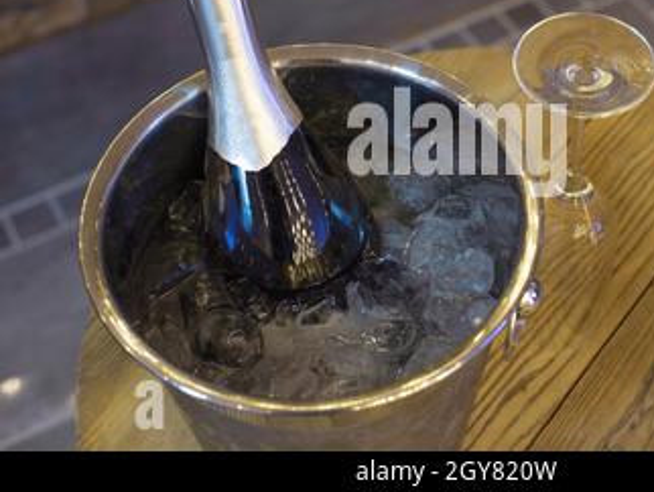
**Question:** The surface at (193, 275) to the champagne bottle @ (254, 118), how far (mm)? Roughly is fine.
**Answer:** 86 millimetres

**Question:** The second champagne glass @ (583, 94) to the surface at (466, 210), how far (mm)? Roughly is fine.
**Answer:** 113 millimetres

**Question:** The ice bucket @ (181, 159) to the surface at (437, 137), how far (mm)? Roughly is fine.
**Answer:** 115 millimetres

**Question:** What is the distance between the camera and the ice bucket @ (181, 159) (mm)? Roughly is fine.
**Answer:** 853 millimetres

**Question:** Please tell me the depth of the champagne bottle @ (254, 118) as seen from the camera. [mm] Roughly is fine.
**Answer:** 818 millimetres

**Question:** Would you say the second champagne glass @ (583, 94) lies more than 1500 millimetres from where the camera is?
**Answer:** no

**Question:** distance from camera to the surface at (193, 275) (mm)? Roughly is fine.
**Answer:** 858 millimetres

